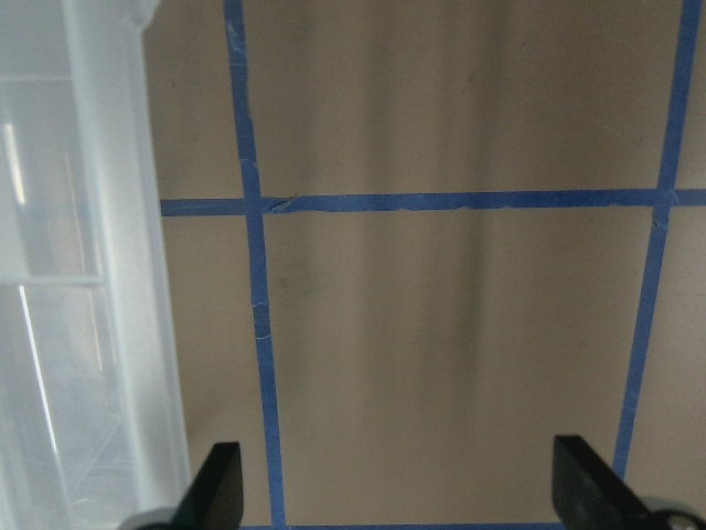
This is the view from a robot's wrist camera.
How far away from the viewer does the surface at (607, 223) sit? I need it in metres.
0.301 metres or so.
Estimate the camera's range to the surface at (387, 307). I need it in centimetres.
Depth: 31.9 centimetres.
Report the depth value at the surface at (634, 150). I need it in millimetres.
I'd say 288 millimetres.
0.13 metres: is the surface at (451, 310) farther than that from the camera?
Yep.
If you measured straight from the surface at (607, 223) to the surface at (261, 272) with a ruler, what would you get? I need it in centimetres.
Straight line: 20.7 centimetres.
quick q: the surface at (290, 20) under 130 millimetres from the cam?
Nope.
